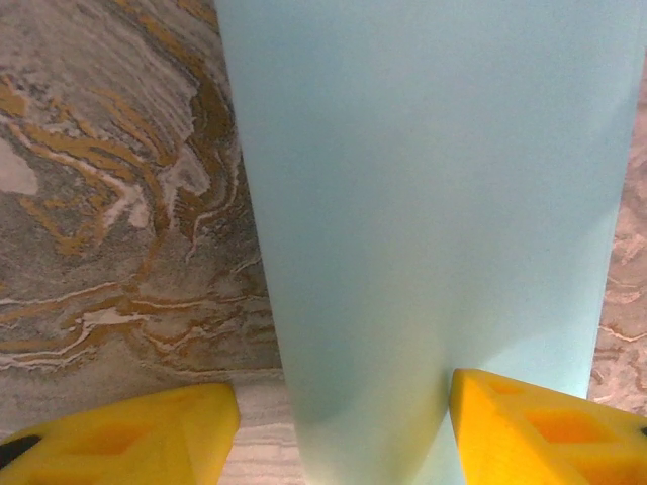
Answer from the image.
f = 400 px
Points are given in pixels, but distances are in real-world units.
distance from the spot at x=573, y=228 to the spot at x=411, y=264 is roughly 4.4 centimetres
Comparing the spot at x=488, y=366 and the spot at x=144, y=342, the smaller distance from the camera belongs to the spot at x=144, y=342.
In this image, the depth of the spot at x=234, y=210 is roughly 7.6 centimetres.
